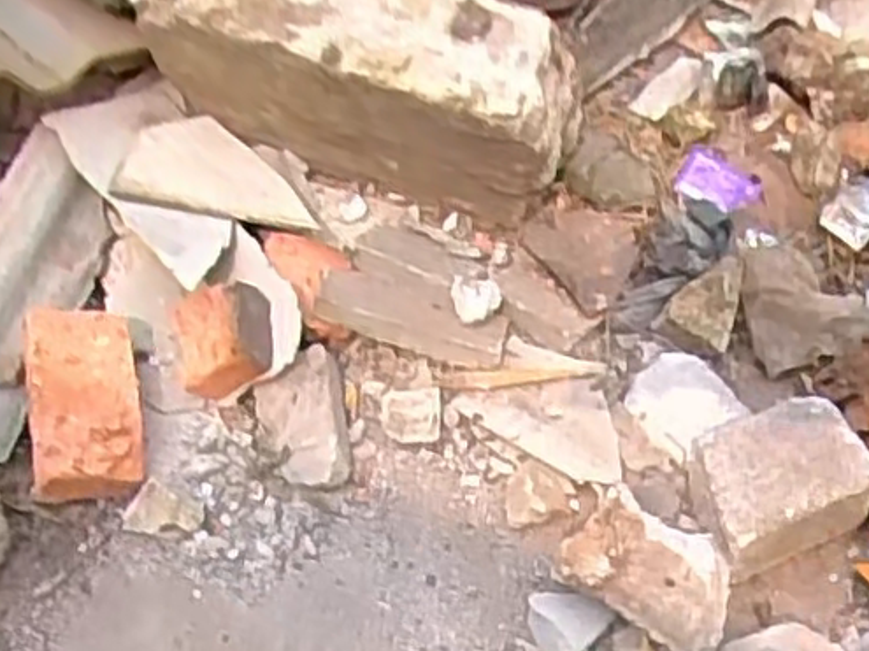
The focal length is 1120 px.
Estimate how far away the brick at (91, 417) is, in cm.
92.9
